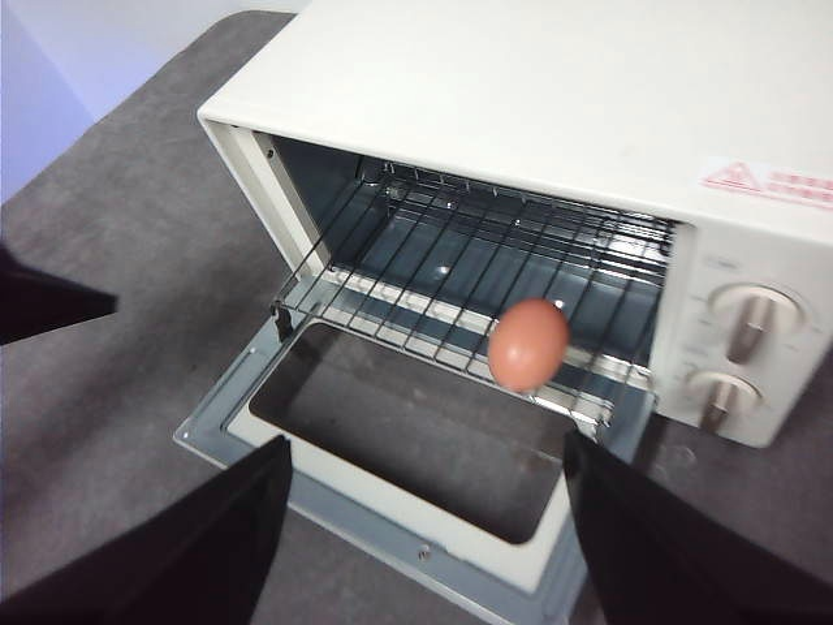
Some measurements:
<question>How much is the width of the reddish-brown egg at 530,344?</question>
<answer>4.8 centimeters</answer>
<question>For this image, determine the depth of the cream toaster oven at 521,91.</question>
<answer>30.4 centimeters</answer>
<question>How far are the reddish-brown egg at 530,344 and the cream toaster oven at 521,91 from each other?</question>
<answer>13.8 centimeters</answer>
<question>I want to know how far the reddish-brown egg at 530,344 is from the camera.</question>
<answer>34.1 centimeters</answer>
